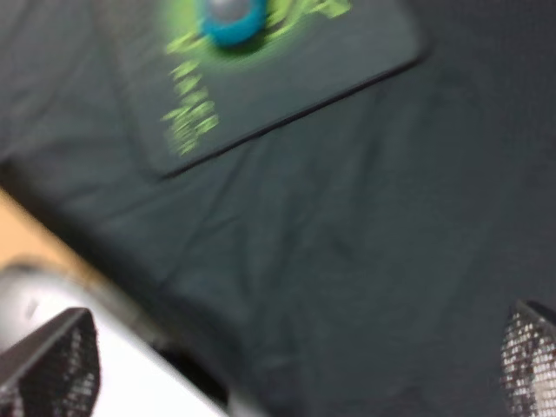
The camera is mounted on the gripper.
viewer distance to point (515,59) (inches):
15.8
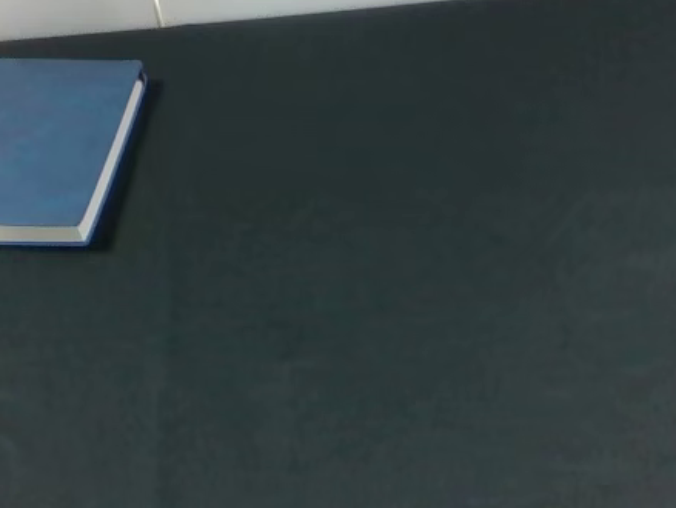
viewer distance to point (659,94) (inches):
22.2
